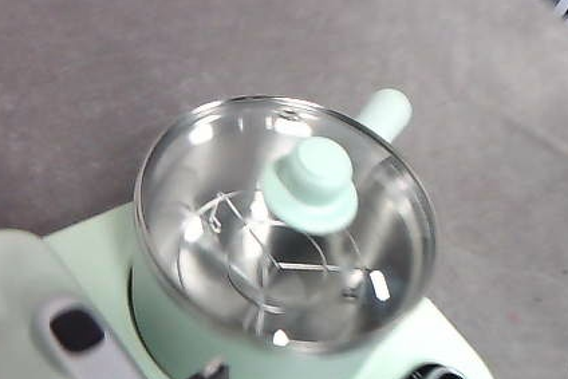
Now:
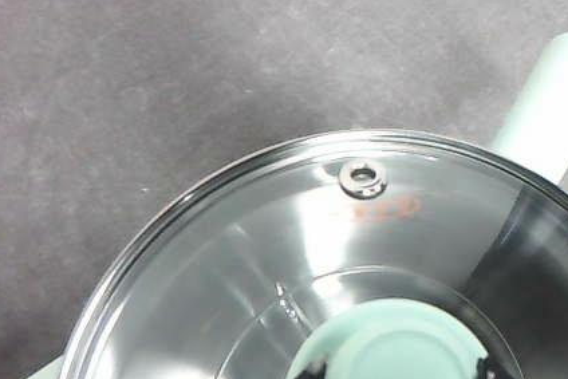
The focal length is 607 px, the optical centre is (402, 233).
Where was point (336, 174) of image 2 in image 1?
[278, 110]
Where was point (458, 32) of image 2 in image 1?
hidden
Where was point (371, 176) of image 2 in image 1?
[293, 116]
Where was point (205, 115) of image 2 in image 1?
[142, 127]
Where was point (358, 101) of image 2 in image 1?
hidden
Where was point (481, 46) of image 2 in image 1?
hidden
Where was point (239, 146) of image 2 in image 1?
hidden
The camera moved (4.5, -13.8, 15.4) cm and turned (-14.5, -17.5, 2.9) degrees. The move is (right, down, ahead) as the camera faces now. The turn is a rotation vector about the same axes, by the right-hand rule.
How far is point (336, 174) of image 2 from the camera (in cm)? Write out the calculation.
Same point in image 1: (278, 110)
Lens distortion: small
Corrected for the turn = (278, 110) rotated by (14.5, 17.5, -2.9) degrees = (453, -57)
Parallax in y = -57 - 174 = -231 px
Pixels from centre = -57 - 233 = -290 px
Depth = (focal length · move down - pixels from centre · move ahead) / parallax = (607 · (-13.8) - (-290) · 15.4) / (-231) = (-8376.6 - (-4466)) / (-231) = -3910.6 / (-231) = 16.9 cm
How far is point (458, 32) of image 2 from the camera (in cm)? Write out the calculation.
Same point in image 1: hidden, so can't triangulate
Estimated depth ≈ 37.0 cm
